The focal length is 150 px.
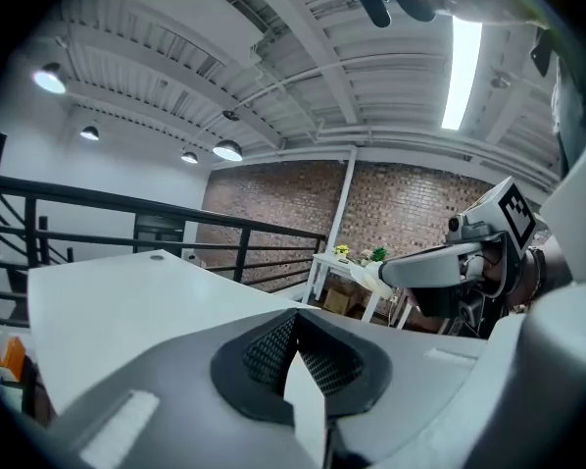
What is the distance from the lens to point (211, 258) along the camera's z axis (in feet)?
14.057

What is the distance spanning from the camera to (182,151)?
3827 millimetres

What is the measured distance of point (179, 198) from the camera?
417.5 centimetres

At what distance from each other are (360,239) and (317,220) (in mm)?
817

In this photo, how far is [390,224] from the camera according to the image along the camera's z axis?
1860 mm

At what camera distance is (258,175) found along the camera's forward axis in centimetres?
347.4

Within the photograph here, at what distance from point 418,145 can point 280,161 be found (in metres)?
2.665

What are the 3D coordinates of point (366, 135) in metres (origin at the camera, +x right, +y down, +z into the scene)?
(1.039, -1.427, 1.757)

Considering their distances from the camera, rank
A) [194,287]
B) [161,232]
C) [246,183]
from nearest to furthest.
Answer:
1. [194,287]
2. [246,183]
3. [161,232]

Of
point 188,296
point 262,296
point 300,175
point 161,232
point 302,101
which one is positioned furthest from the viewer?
point 161,232

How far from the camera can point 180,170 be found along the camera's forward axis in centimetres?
396.7

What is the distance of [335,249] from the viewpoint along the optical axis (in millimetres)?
1758

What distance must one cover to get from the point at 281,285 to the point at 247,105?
3.463 meters

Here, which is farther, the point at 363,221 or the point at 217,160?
the point at 217,160

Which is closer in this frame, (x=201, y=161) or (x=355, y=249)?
(x=355, y=249)

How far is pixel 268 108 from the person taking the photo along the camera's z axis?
86.41 inches

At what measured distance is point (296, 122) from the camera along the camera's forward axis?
2396 mm

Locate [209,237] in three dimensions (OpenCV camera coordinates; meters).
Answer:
(-2.744, 0.109, 4.492)

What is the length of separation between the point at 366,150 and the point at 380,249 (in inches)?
67.17

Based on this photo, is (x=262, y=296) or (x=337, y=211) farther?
(x=337, y=211)

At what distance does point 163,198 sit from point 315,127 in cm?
475.8

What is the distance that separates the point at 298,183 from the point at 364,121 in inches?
63.68

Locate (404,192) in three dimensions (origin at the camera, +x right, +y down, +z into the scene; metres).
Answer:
(1.594, -0.606, 1.771)
